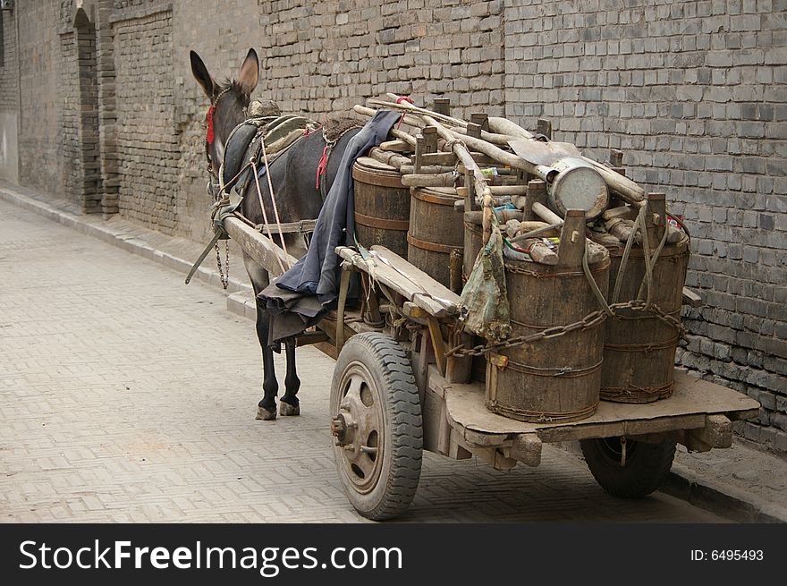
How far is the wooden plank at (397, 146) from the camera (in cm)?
577.3
